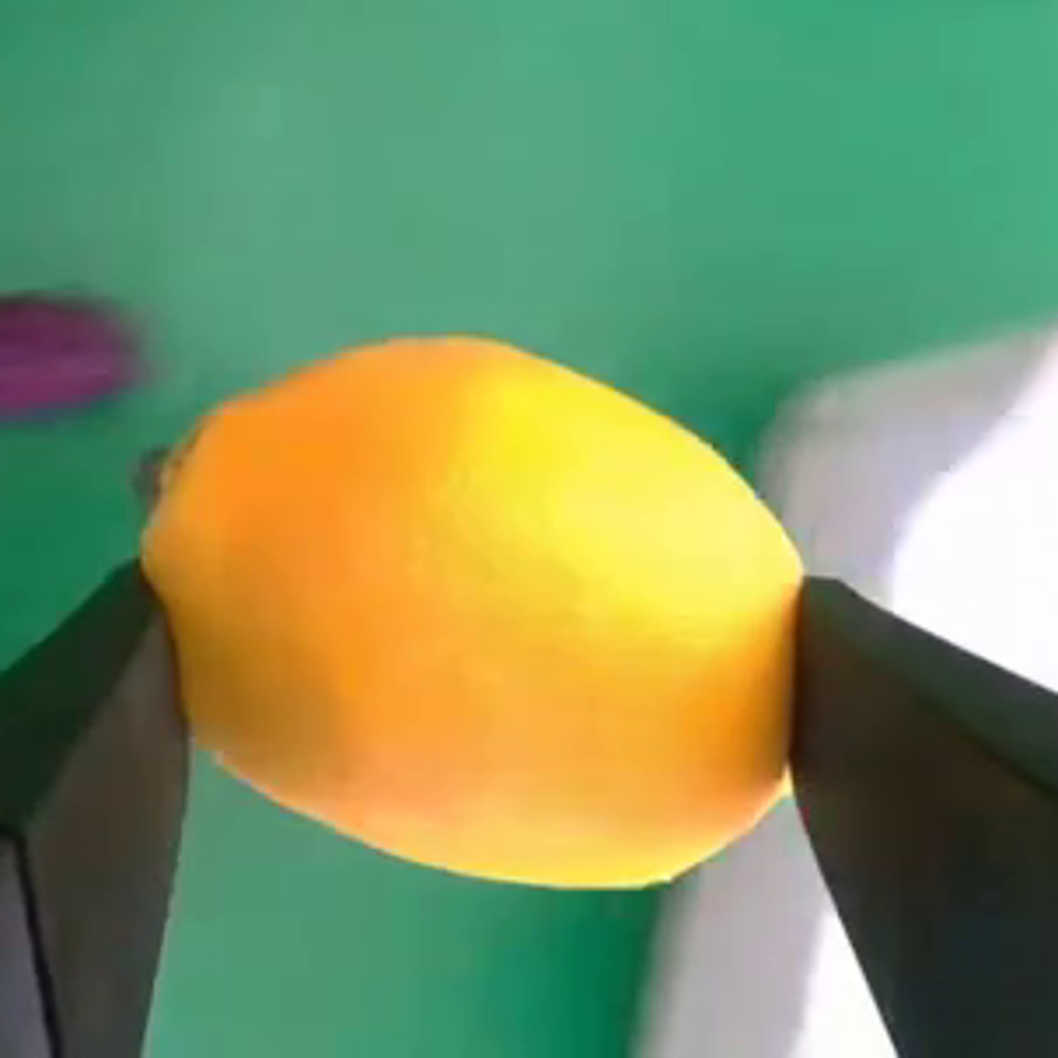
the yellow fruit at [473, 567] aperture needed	5.8 cm.
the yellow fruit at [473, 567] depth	9.2 cm.
